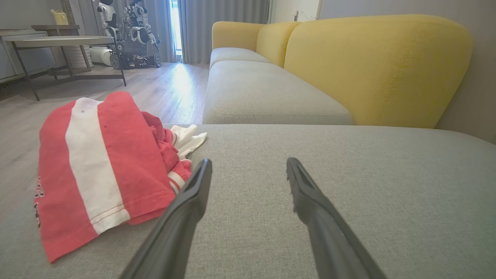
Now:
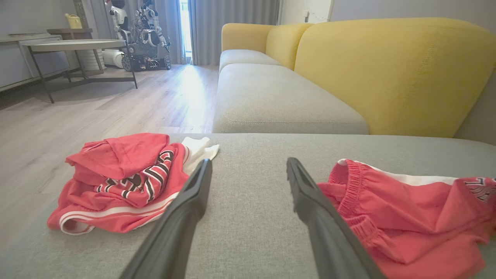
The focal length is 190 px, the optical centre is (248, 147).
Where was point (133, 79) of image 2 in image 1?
[122, 76]
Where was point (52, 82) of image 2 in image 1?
[38, 79]
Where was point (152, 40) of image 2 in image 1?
[141, 37]
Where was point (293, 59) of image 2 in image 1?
[282, 56]
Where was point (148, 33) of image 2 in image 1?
[138, 30]
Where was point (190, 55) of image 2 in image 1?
[180, 53]
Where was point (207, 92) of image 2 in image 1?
[198, 90]
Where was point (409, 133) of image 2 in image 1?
[392, 125]
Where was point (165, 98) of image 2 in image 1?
[155, 95]
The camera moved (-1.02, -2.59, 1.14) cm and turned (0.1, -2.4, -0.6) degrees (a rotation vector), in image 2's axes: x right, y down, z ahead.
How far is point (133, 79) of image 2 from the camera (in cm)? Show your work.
Same point in image 1: (122, 76)
Lens distortion: small
Without the rotation = (122, 76) rotated by (-0.1, 2.4, 0.6) degrees = (134, 77)
Disparity in y = 77 - 79 = -2 px, too small to triangulate
Estimated depth ~ 197.3 cm
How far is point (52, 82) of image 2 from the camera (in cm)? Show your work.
Same point in image 1: (38, 79)
Lens distortion: too large to triangulate
Estimated depth ~ 203.9 cm
